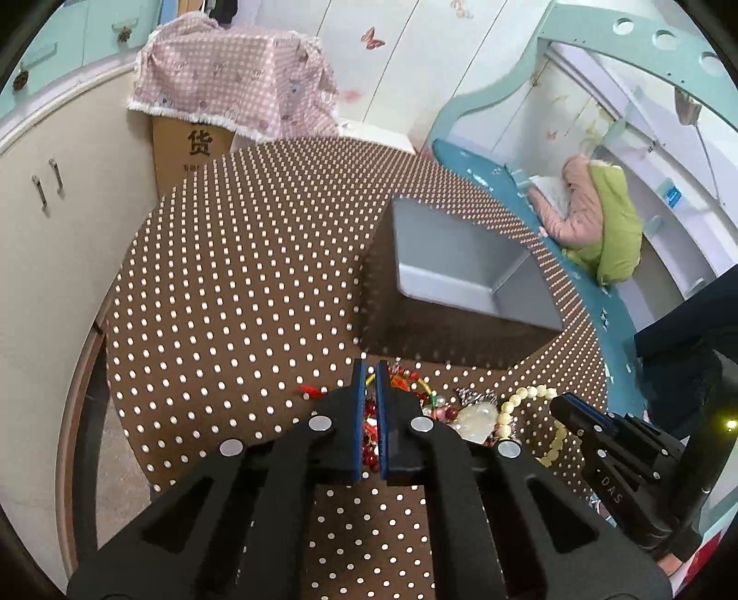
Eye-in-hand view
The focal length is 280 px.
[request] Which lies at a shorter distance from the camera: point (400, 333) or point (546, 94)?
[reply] Point (400, 333)
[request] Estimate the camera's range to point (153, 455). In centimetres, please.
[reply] About 10.6 cm
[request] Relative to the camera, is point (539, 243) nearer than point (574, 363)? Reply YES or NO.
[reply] NO
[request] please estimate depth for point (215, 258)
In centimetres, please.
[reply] About 20.0 cm
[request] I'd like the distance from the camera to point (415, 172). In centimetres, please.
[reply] About 40.2 cm
